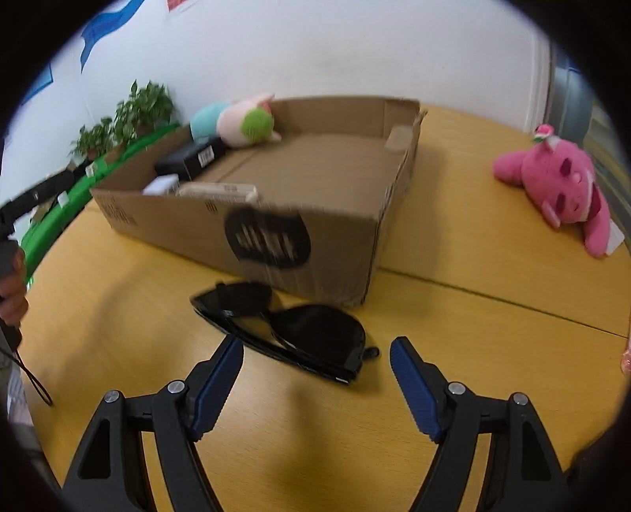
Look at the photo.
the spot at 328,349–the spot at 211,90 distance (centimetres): 127.9
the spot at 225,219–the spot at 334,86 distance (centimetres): 87.5
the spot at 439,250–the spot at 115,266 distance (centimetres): 39.7
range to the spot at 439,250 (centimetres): 20.5
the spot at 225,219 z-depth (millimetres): 149
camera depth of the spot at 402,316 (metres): 0.170
